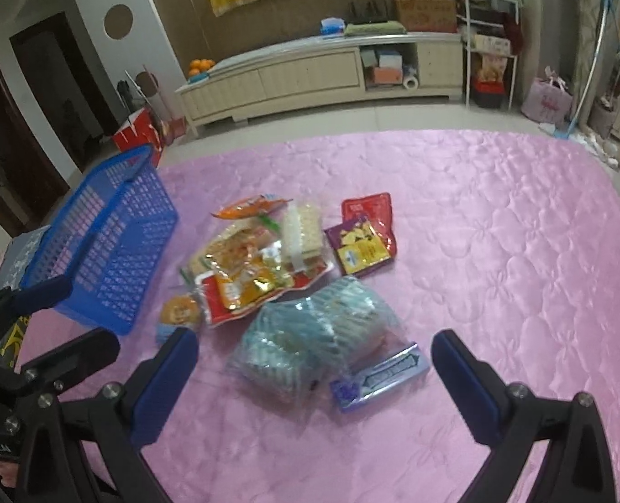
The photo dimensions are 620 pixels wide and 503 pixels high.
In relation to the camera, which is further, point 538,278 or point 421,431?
point 538,278

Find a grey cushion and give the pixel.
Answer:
(17, 259)

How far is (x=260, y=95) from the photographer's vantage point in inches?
55.15

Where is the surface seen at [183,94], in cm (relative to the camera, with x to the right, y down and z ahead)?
(-78.1, -96.2, 138.7)

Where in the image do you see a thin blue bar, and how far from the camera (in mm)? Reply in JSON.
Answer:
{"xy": [376, 375], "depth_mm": 194}

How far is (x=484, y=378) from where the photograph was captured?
69mm

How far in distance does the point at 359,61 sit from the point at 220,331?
1454 mm

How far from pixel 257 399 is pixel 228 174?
35.6 cm

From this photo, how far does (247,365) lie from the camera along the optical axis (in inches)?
8.12

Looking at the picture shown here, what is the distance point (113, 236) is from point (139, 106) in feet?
6.685

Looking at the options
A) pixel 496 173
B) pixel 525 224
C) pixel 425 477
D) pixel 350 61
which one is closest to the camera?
pixel 425 477

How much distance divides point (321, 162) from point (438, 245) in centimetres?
21.8

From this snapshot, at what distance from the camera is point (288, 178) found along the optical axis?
0.397m

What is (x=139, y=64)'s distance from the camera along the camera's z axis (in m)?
1.426

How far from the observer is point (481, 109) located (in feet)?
3.874

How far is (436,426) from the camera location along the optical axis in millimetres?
171

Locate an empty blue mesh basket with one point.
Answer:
(107, 251)

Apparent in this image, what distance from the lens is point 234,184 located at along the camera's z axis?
0.420 metres

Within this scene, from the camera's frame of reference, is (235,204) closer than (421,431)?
No

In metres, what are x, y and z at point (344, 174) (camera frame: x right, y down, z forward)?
(0.047, -0.107, 0.375)
